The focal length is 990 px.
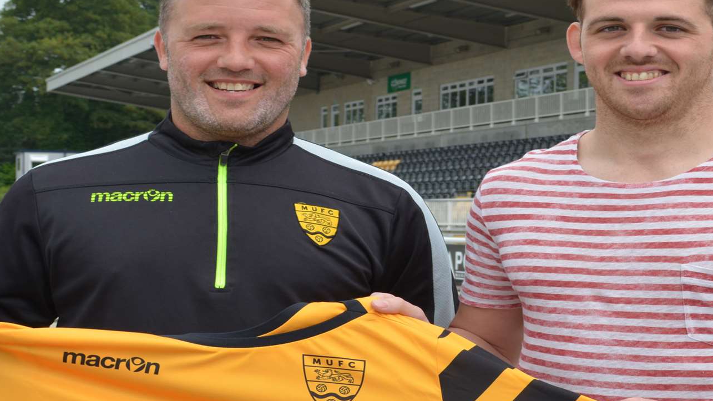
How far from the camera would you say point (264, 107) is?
8.46ft

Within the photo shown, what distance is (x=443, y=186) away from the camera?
30761 millimetres

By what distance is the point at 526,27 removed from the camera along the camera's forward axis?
33.5 metres

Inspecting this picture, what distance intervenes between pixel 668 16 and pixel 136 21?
70.8 metres

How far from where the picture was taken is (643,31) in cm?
216

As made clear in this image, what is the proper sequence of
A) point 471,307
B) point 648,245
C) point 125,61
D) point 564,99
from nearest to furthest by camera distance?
point 648,245 → point 471,307 → point 564,99 → point 125,61

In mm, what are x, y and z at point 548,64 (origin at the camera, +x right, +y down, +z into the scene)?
(6335, -4488, 32411)

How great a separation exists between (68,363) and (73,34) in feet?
222

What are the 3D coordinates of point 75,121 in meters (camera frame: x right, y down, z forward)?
(-19.32, -5.45, 69.52)

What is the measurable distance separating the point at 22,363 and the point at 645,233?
1.61m

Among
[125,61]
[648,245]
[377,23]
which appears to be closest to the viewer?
[648,245]

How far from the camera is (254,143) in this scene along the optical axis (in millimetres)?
2648

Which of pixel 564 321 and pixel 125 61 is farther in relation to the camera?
pixel 125 61

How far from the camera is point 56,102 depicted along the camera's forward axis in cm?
6848

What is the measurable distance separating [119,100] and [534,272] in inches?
2106

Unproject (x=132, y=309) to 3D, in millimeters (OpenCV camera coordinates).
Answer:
(-565, 276, 2532)

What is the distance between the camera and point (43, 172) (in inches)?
106

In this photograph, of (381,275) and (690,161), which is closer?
(690,161)

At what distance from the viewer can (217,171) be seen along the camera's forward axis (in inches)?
103

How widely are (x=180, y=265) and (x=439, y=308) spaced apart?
2.37ft

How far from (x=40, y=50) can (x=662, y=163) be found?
6592cm

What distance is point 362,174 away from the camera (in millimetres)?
2711

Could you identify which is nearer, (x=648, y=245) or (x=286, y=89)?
(x=648, y=245)
